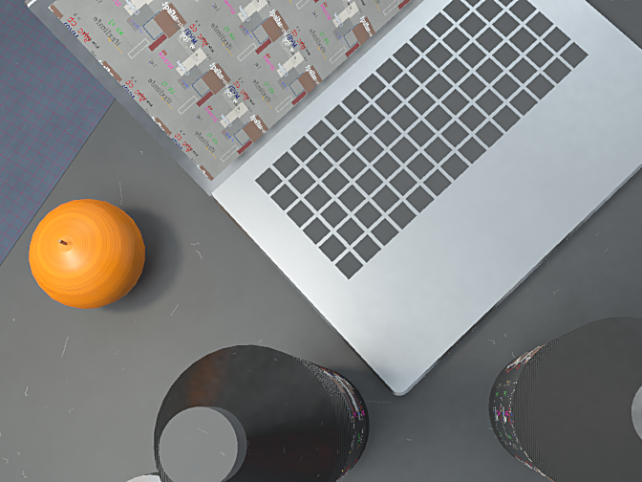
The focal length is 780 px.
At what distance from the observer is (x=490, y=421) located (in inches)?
22.75

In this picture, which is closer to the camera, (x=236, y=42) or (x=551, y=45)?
(x=236, y=42)

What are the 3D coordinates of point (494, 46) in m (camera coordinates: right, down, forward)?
(0.140, -0.158, 0.625)

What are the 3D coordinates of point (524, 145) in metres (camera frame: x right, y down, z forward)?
(0.160, -0.075, 0.606)

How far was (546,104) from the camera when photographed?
24.04 inches

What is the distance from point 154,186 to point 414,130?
21.9 centimetres

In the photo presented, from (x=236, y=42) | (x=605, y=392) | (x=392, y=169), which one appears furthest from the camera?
(x=392, y=169)

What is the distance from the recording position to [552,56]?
0.618m

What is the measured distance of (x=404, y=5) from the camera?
63.3 cm

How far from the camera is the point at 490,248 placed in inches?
23.35

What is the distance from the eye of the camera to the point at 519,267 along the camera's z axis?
58.7 cm

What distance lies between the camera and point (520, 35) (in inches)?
24.57

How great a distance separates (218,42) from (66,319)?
255 millimetres

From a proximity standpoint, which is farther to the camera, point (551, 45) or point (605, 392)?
point (551, 45)

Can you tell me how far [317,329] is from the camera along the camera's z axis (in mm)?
609

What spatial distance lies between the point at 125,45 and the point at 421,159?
9.32 inches

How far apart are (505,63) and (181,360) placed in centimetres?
35.0
